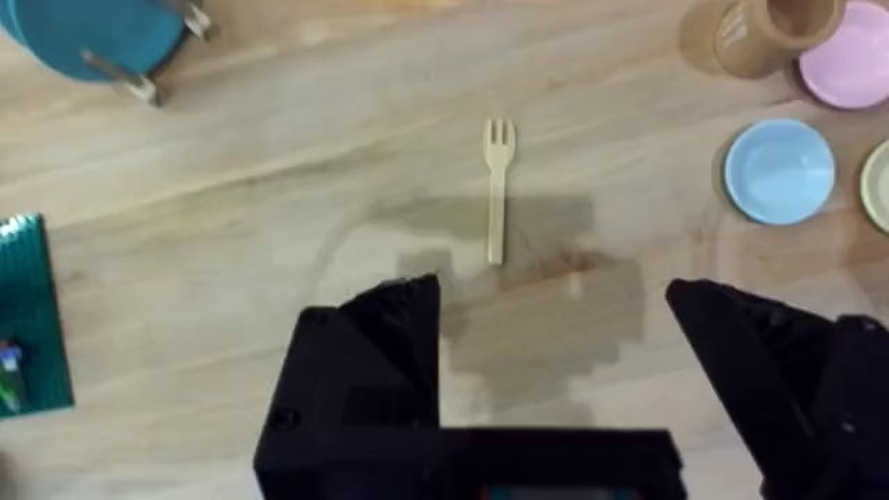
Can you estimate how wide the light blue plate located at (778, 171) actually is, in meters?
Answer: Around 0.080 meters across.
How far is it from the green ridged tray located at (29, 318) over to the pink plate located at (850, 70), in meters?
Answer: The distance is about 0.673 meters.
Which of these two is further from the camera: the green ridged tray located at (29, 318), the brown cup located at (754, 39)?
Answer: It would be the green ridged tray.
